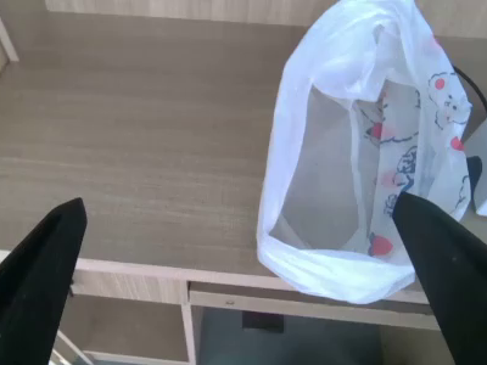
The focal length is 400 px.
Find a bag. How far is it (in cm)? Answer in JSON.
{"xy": [346, 145], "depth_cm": 51.2}
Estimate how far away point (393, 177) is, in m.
0.476
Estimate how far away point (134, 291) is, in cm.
52.4
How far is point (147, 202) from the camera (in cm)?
46.5
